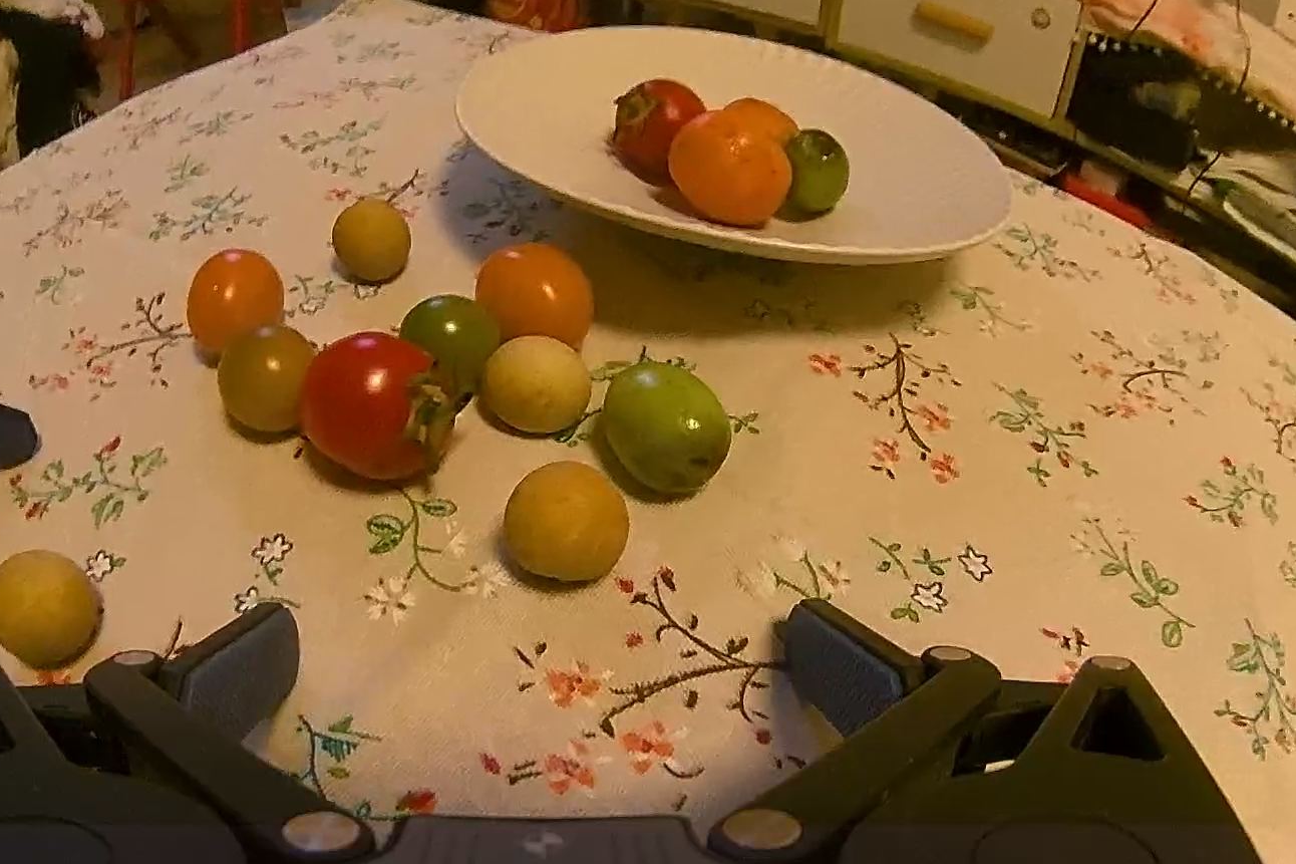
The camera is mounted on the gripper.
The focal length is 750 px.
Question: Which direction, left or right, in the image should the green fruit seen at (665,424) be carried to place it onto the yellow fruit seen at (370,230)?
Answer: left

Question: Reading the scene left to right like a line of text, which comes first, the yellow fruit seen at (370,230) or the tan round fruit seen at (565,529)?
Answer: the yellow fruit

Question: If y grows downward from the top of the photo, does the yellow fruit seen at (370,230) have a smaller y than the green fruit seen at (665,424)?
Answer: yes

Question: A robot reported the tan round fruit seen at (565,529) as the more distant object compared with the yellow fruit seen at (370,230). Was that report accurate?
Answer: no

